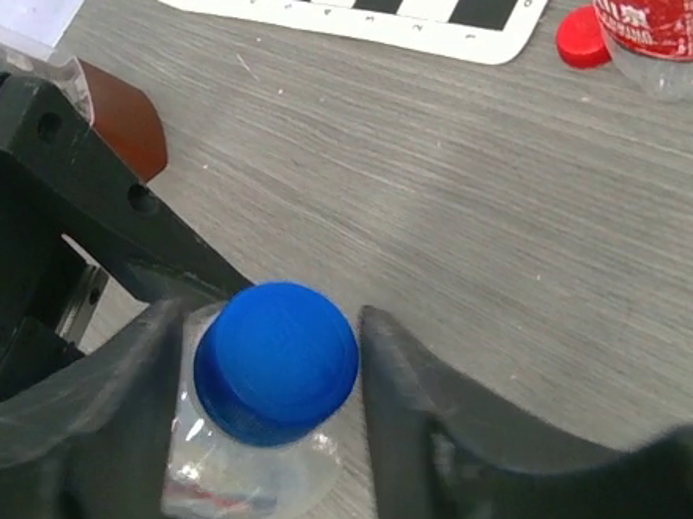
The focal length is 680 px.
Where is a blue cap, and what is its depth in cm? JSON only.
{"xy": [279, 359], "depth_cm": 12.9}
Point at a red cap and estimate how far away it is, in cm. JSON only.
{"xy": [580, 44], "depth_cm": 34.1}
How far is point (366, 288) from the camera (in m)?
0.373
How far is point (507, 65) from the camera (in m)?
0.372
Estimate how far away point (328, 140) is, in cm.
42.3
